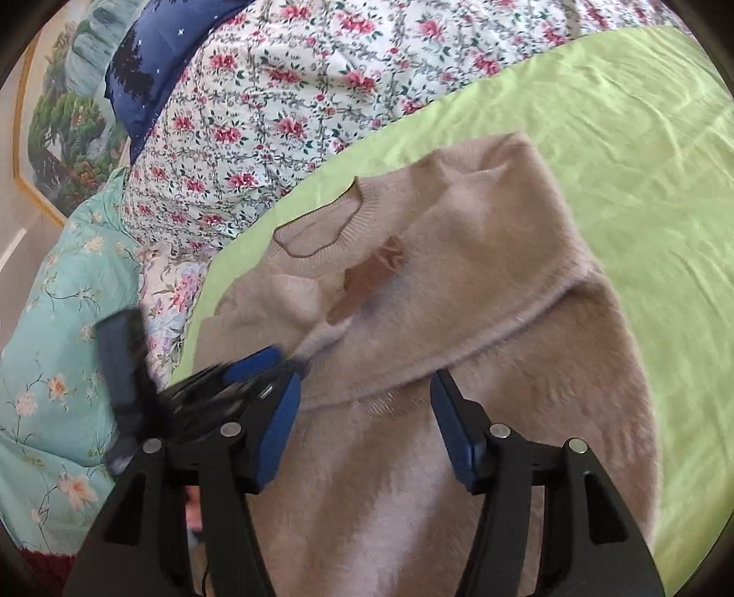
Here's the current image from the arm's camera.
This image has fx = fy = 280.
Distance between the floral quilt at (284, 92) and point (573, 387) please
about 21.5 in
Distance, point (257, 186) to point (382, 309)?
about 17.6 in
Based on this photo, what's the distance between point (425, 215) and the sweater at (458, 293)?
about 3.7 in
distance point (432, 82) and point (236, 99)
about 13.3 in
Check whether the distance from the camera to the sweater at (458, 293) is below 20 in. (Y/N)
Y
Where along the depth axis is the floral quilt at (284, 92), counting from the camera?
about 14.8 in
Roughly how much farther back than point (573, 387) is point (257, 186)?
about 16.6 in
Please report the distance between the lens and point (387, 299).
about 9.8 in
